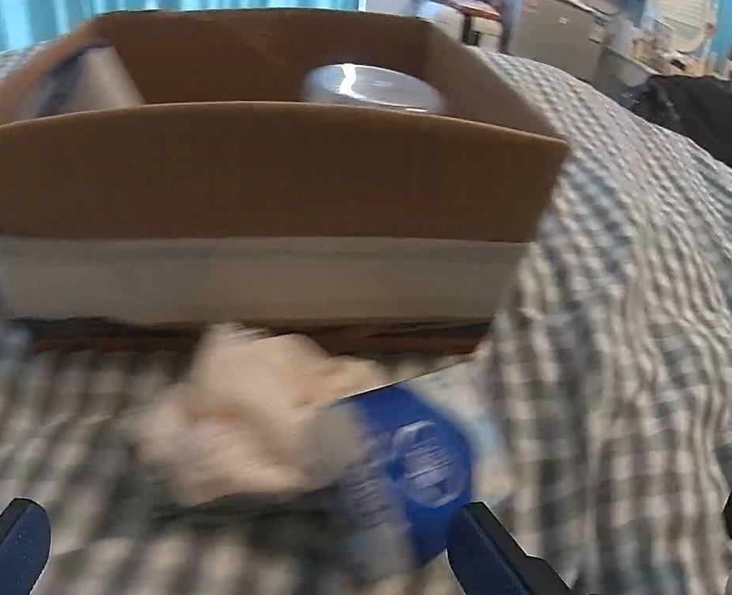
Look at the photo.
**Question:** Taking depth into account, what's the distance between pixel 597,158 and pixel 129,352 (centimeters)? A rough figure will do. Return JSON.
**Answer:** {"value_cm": 38}

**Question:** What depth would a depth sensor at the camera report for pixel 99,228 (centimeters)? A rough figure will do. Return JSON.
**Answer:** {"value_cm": 14}

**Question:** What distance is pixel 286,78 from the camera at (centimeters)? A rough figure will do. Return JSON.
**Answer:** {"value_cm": 29}

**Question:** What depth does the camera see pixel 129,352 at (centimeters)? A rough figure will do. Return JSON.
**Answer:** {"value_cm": 18}

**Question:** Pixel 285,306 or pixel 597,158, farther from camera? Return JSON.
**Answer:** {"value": "pixel 597,158"}

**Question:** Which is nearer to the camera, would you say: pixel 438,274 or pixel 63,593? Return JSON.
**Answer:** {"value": "pixel 63,593"}

